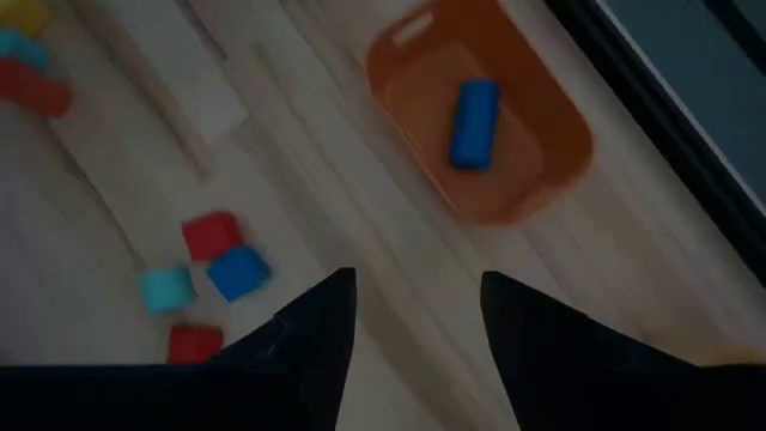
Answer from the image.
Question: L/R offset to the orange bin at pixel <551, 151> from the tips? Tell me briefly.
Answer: From here, 4.5 inches to the right.

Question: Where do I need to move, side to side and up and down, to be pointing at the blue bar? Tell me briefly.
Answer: Move 2.1 inches to the right and 0.8 inches up.

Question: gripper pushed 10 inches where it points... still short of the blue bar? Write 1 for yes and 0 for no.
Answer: 0

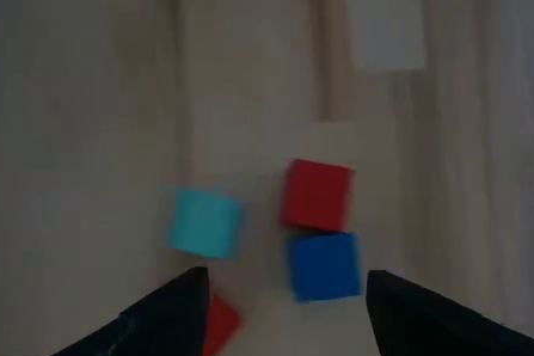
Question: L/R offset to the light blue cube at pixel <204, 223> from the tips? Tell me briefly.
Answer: From here, 1.4 inches to the left.

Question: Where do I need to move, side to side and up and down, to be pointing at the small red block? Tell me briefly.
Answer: Move 1.1 inches to the left and 2.4 inches down.

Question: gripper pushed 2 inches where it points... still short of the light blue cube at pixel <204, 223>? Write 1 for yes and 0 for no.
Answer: 1

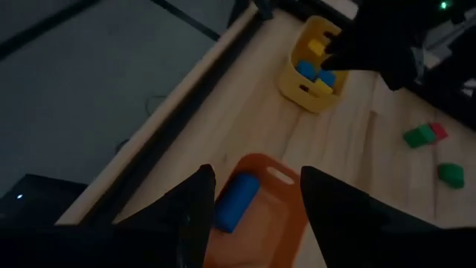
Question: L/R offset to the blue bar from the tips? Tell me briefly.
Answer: From here, 0.5 inches to the left.

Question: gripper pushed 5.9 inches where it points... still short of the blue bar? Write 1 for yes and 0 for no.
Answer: 0

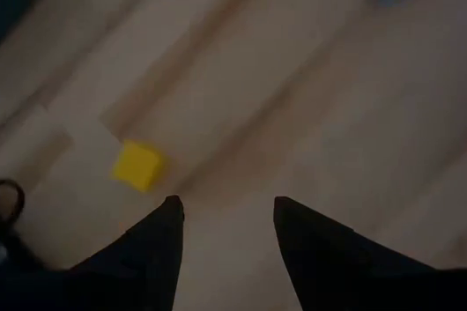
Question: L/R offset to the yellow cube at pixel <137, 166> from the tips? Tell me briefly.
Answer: From here, 2.5 inches to the left.

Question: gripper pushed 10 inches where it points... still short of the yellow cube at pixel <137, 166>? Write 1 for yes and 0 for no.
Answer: 0

